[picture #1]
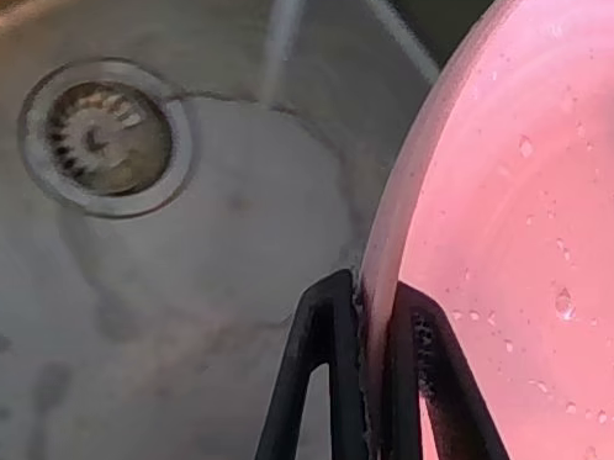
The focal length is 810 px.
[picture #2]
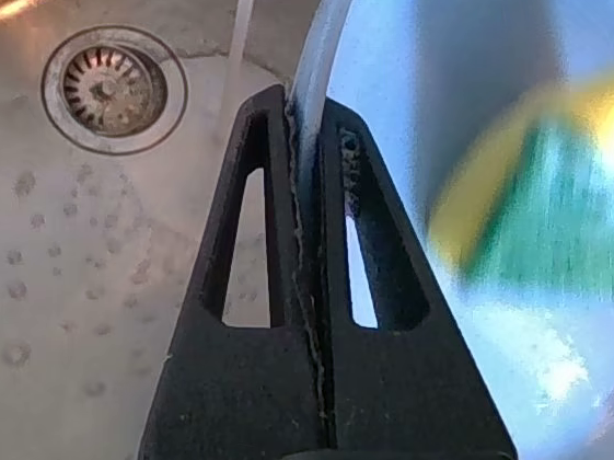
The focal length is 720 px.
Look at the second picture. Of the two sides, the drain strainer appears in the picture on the left.
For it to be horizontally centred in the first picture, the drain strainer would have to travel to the right.
